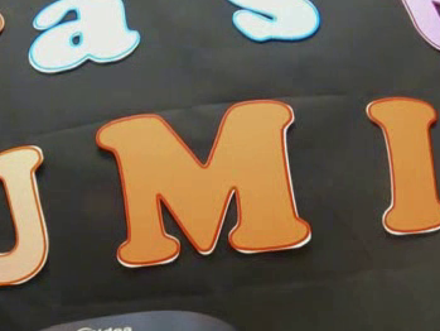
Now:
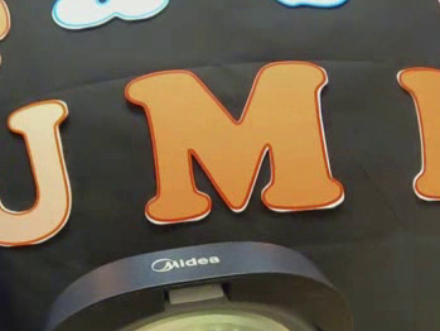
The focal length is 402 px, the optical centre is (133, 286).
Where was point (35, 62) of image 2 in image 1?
[14, 105]
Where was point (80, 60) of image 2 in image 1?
[55, 103]
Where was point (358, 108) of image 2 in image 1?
[325, 144]
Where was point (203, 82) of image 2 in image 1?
[171, 126]
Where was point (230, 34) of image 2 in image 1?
[198, 74]
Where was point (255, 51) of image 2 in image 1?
[223, 91]
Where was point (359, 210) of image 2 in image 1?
[327, 248]
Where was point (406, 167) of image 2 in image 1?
[375, 202]
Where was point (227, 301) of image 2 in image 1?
out of view
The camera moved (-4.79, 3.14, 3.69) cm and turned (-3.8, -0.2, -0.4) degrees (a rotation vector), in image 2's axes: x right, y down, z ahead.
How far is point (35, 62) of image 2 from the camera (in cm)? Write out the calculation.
Match in image 1: (14, 105)
Lens distortion: too large to triangulate
Depth ≈ 68.0 cm
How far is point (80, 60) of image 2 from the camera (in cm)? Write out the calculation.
Match in image 1: (55, 103)
Lens distortion: too large to triangulate
Depth ≈ 65.8 cm
